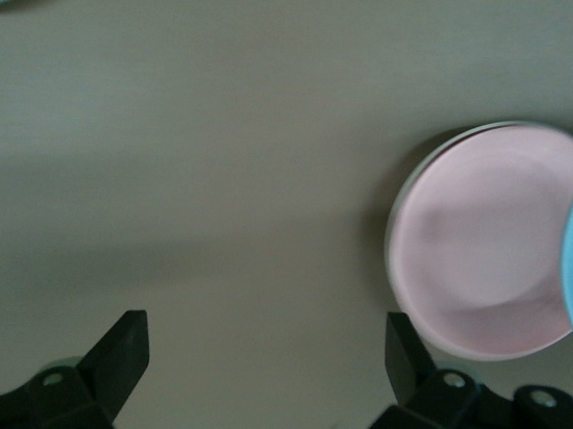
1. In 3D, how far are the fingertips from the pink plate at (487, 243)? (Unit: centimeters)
approx 25.6 centimeters
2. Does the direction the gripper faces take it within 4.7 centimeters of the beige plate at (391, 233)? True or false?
False
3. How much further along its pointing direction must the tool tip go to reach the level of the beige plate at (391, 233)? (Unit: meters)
I'd say 0.162 meters.
